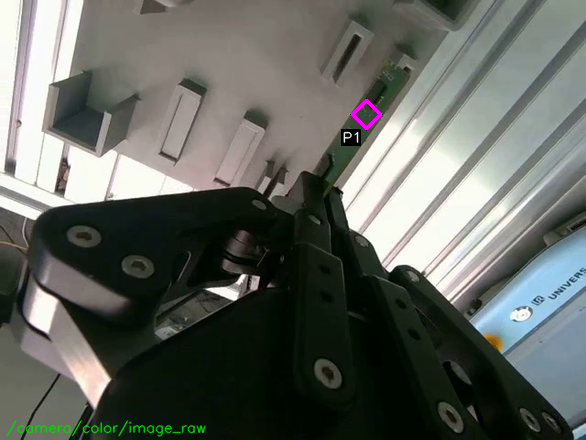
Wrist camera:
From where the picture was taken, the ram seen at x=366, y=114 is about 0.156m away.
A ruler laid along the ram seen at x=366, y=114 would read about 0.046m.
